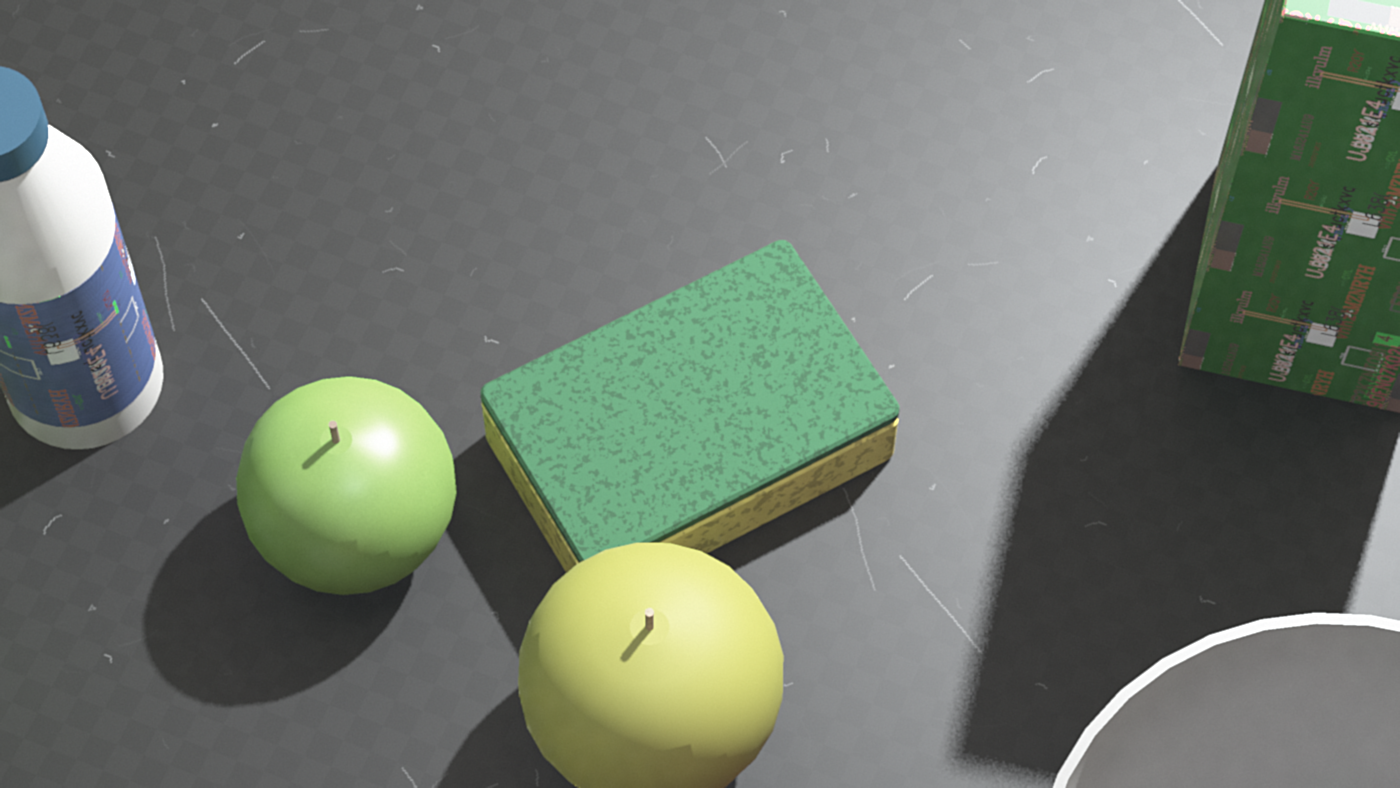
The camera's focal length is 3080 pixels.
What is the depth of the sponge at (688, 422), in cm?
94.6
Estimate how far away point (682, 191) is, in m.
1.012
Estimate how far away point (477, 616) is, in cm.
94.1
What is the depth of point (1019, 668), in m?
0.934
